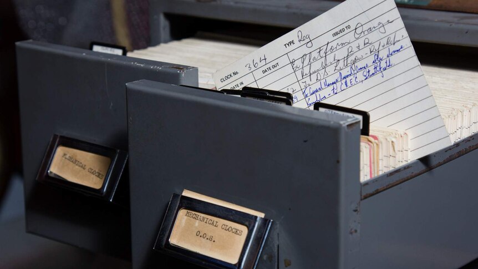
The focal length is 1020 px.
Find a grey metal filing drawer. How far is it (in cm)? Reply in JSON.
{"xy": [83, 117], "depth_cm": 75.0}
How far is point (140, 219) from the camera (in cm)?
66.8
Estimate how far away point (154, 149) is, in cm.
64.7
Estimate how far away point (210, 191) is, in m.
0.63
